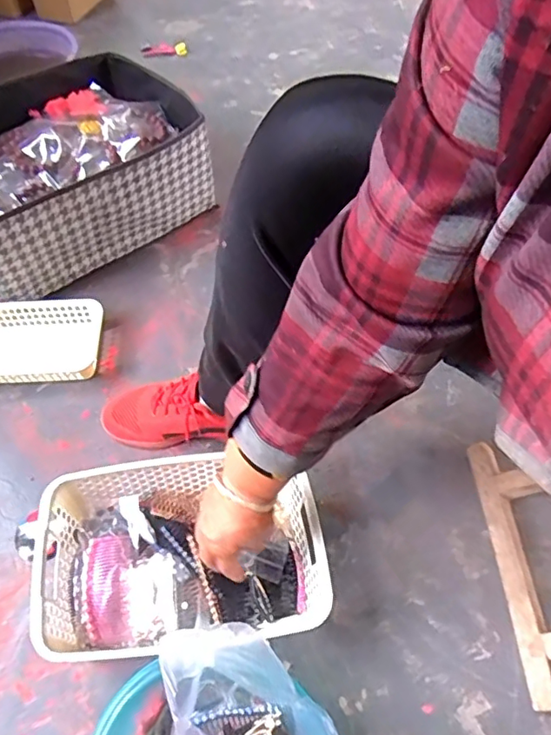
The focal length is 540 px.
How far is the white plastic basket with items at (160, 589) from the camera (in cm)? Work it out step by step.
Edges: (30, 574), (322, 532)
Physical span ≈ 33.1 cm
Apparent span = √((322 - 30)² + (574 - 532)²) = 295 px
Depth = focal length × physical span / apparent span = 540 × 33.1 / 295 = 60.6 cm
